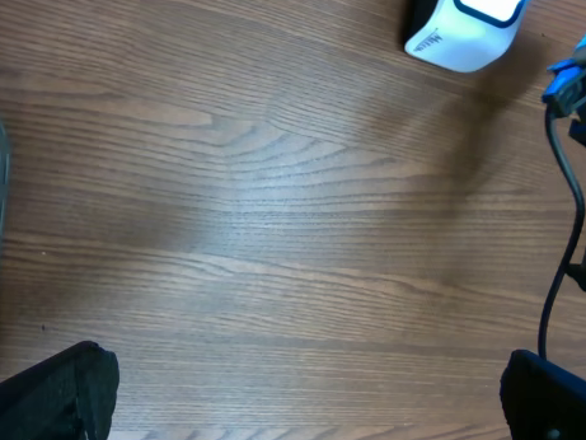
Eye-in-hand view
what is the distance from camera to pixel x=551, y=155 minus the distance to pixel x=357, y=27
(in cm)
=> Approx. 8.4 centimeters.
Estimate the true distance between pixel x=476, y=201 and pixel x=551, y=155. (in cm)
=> Approx. 12.1 centimeters.
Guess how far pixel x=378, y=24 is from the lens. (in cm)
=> Approx. 40.4 centimeters.
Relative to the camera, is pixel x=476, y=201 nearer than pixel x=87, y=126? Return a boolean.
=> False
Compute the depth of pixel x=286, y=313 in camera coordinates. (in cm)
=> Approx. 39.8 centimeters.
